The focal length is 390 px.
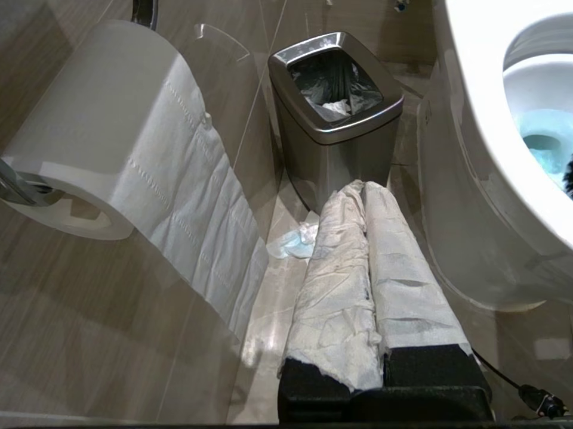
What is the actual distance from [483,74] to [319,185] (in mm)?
349

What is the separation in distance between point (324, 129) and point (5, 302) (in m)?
0.46

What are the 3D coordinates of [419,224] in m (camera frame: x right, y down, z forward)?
(0.295, 0.022, 0.832)

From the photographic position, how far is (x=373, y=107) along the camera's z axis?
622 mm

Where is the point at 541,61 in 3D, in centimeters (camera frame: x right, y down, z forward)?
(39.0, -23.5, 55.7)

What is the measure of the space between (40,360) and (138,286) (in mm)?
116

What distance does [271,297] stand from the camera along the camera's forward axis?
781 mm

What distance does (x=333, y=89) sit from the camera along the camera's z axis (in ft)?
2.55

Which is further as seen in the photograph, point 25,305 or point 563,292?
point 563,292

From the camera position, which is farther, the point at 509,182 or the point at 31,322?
the point at 509,182

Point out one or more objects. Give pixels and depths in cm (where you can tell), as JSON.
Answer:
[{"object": "beige tiled floor", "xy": [274, 322], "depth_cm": 75.3}, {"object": "white ceramic toilet bowl", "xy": [477, 196], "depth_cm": 45.9}, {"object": "steel waste bin", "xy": [333, 119]}]

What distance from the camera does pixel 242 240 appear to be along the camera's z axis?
36.4 centimetres

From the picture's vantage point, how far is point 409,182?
891 millimetres

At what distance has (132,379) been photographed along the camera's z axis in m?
0.40

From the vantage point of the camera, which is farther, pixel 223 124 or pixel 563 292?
pixel 223 124

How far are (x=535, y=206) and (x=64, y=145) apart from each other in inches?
15.47

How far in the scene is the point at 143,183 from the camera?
208 millimetres

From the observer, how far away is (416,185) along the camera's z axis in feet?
2.90
